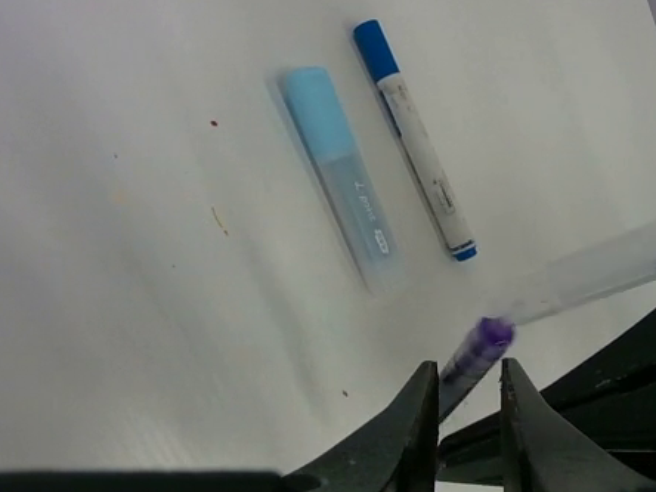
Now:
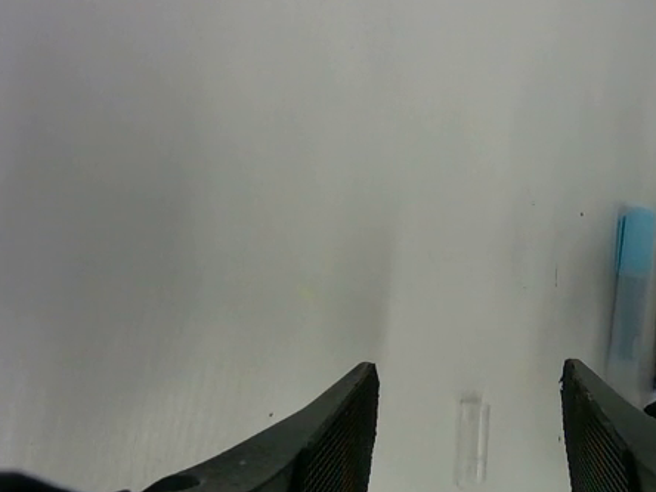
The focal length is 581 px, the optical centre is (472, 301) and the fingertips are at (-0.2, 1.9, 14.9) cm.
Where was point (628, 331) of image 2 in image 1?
[365, 228]
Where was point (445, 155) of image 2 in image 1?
out of view
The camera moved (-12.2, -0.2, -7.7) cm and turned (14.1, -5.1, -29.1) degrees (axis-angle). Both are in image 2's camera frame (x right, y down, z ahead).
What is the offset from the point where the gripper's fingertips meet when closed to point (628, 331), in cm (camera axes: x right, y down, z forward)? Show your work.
In image 1: (365, 228)
Lens distortion: small
With the camera's turn undone = (365, 228) rotated by (-14.1, 5.1, 29.1) degrees = (429, 336)
Parallax in x = 429 - 628 = -199 px
Pixels from centre = 429 - 472 = -43 px
Depth = (focal length · move right - pixels from centre · move ahead) / parallax = (581 · (-12.2) - (-43) · (-7.7)) / (-199) = (-7088.2 - 331.1) / (-199) = -7419.3 / (-199) = 37.3 cm
Right of the camera = (x - centre x) · depth / focal length = (628 - 472) · 37.3 / 581 = 10.0 cm
Down from the camera = (y - centre y) · depth / focal length = (331 - 301) · 37.3 / 581 = 1.9 cm
Offset = (right, down, depth) - fingertips = (10.0, 1.9, 37.3) - (-0.2, 1.9, 14.9) = (10.2, 0.0, 22.4) cm
Would closing now pinch that exact spot? no
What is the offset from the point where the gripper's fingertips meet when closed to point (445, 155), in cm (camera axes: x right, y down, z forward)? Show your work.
In image 1: out of view, so can't triangulate
Depth by eye ≈ 28.0 cm
Right of the camera = (x - centre x) · depth / focal length = (445 - 472) · 28.0 / 581 = -1.3 cm
Down from the camera = (y - centre y) · depth / focal length = (155 - 301) · 28.0 / 581 = -7.0 cm
Offset = (right, down, depth) - fingertips = (-1.3, -7.0, 28.0) - (-0.2, 1.9, 14.9) = (-1.1, -8.9, 13.1) cm
Would closing now pinch that exact spot? no
